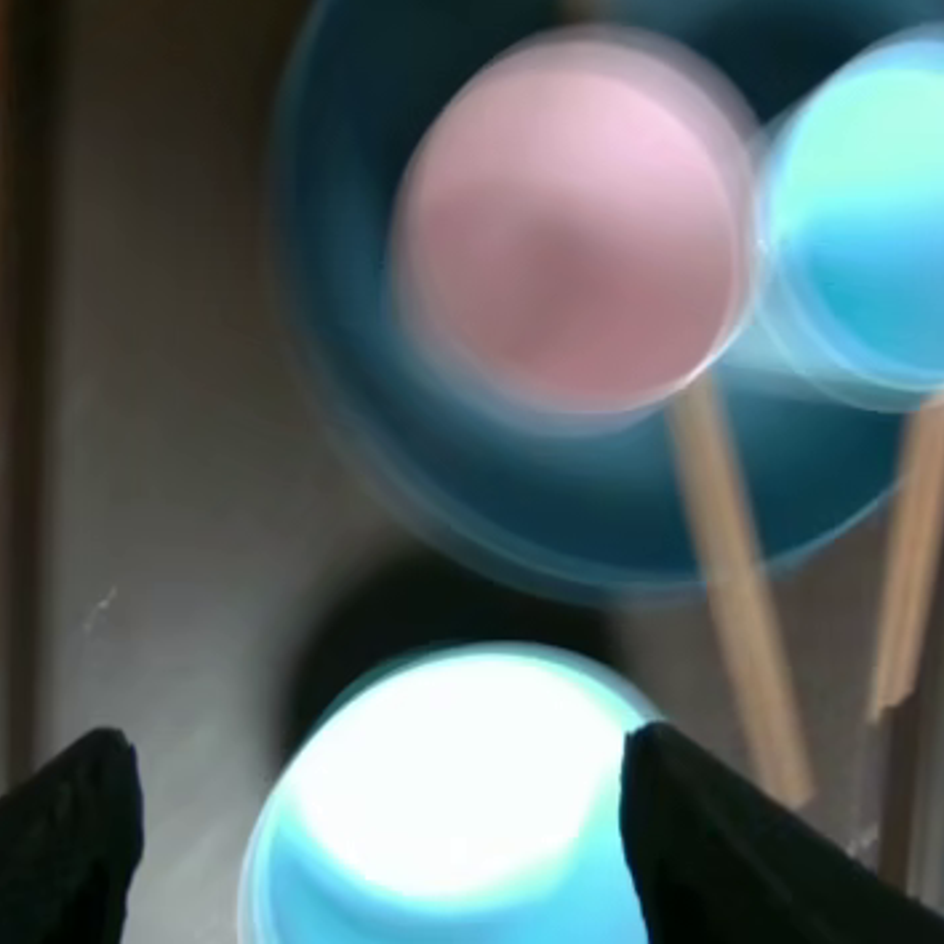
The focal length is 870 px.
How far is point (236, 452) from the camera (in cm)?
25.8
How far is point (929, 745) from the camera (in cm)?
28.7
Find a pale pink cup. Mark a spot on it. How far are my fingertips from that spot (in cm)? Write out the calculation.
Where the fingertips would meet: at (363, 772), depth ≈ 9.5 cm
Pale pink cup: at (574, 246), depth ≈ 17.9 cm
Forward = object depth - fingertip depth = 17.9 - 9.5 = 8.4 cm
Right of the fingertips ≈ 4.3 cm
Down from the fingertips ≈ -7.9 cm
Straight-line distance = √(forward² + right² + down²) = √(8.4² + 4.3² + (-7.9)²) = 12.3 cm
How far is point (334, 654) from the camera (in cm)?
26.6
